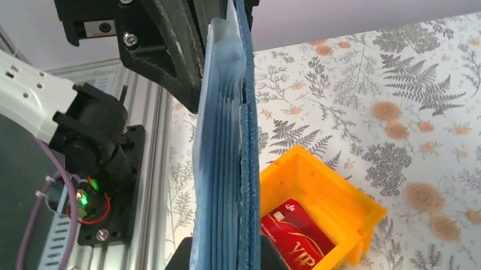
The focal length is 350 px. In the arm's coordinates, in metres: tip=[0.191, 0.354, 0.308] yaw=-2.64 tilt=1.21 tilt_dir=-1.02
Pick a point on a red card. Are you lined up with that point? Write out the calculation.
Red card: at (302, 243)
Going straight down, the gripper lands at: (229, 254)
Error right in the image ≈ 0.042 m
Error up in the image ≈ 0.131 m
Image right, in the arm's axes = (cos(yaw), sin(yaw)) = (cos(-2.64), sin(-2.64)) = (-0.877, -0.481)
Image up, in the arm's axes = (-sin(yaw), cos(yaw)) = (0.481, -0.877)
Move = error right × image right + error up × image up = 0.042 × (-0.877, -0.481) + 0.131 × (0.481, -0.877) = (0.026, -0.135) m
New position = tip + move = (0.191, 0.354) + (0.026, -0.135) = (0.217, 0.219) m
Distance to move = √(0.026² + (-0.135)²) = 0.137 m
Lined up (within 0.02 m)? 0.137 ≥ 0.02, so no
